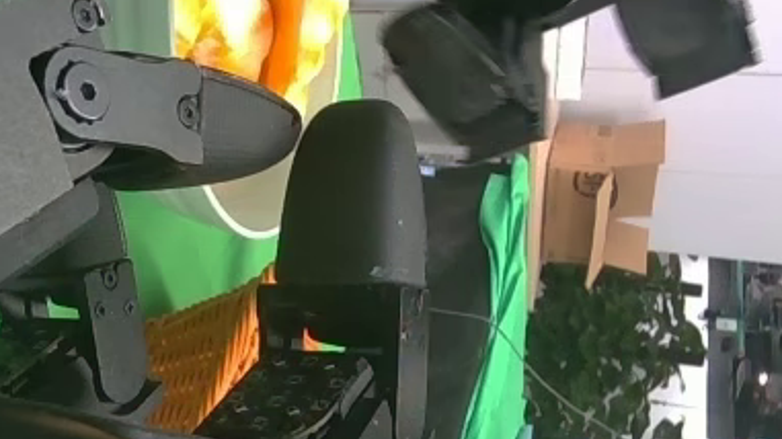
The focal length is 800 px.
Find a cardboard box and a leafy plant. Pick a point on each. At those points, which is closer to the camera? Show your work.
Cardboard box: at (596, 171), depth ~ 236.1 cm
Leafy plant: at (610, 341), depth ~ 442.3 cm
Depths: 236.1 < 442.3
Closer: cardboard box
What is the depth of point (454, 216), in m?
1.338
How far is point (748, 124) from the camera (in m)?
2.444
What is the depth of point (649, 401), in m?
4.602
